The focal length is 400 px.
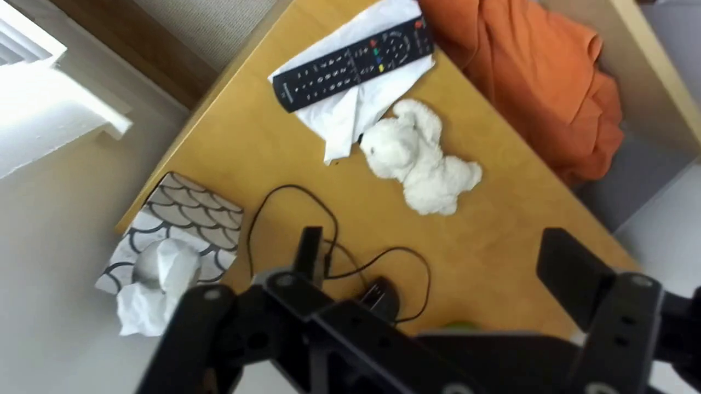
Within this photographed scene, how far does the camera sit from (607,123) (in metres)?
0.805

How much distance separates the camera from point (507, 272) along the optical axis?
0.722 metres

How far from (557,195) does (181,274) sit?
0.585m

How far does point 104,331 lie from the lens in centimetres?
46.5

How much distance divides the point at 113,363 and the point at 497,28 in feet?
2.519

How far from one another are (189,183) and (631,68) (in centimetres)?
76.3

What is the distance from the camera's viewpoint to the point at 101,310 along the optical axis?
483mm

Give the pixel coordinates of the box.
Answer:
(191,208)

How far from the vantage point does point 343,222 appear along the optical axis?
0.619 metres

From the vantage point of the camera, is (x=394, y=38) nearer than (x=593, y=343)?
No

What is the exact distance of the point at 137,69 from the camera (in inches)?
46.27

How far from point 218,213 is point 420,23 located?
0.352m

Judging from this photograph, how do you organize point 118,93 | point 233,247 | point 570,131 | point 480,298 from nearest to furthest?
point 233,247, point 480,298, point 570,131, point 118,93

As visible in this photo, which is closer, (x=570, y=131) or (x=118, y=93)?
(x=570, y=131)

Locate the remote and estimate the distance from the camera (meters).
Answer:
(353, 63), 0.503 meters

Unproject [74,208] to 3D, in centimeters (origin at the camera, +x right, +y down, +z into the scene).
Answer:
(-40.3, 1.5, 58.2)

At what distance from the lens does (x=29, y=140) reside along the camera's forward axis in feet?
1.778

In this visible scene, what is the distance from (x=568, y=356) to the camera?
8.8 cm

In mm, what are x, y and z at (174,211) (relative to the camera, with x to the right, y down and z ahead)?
(-206, 15, 463)
